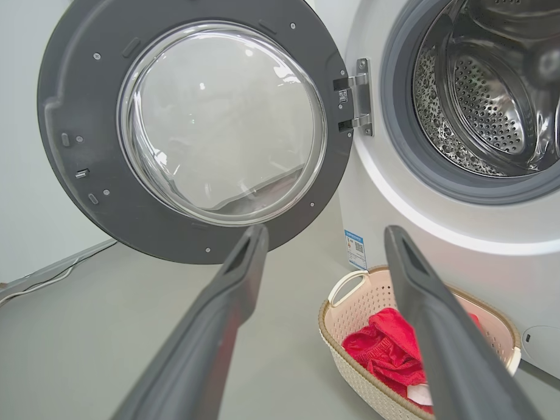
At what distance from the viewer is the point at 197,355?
0.217 ft

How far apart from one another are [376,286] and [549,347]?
295 millimetres

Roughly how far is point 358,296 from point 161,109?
45.8 cm

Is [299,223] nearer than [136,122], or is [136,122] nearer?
[136,122]

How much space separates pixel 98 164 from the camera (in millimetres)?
414

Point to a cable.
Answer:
(7,298)

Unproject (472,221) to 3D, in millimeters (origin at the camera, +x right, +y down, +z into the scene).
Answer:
(309, 18, 447)

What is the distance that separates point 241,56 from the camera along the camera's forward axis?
0.43 m

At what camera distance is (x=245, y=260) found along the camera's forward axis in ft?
0.32

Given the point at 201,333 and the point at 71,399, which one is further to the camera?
the point at 71,399

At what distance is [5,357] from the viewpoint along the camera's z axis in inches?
31.55

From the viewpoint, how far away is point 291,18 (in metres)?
0.47

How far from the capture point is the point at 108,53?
0.39 m

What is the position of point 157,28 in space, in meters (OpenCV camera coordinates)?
(-0.152, -0.226, 0.397)

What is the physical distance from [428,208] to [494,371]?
50.1 cm

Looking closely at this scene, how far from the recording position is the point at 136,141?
41.1 cm

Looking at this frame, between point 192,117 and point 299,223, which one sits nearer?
point 192,117

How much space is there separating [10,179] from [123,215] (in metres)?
0.82
